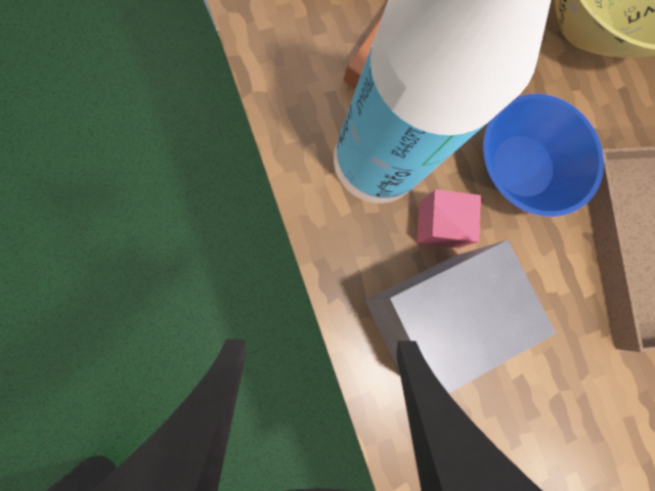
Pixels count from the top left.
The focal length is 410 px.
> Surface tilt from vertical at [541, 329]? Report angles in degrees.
~90°
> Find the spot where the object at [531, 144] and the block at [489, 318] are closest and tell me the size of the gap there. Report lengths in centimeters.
~4.0 cm
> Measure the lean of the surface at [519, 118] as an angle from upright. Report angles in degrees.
~35°
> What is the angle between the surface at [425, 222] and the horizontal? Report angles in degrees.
~90°
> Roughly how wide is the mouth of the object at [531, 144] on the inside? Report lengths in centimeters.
~8.2 cm
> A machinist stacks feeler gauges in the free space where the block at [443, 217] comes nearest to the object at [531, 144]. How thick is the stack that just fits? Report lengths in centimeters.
~1.3 cm
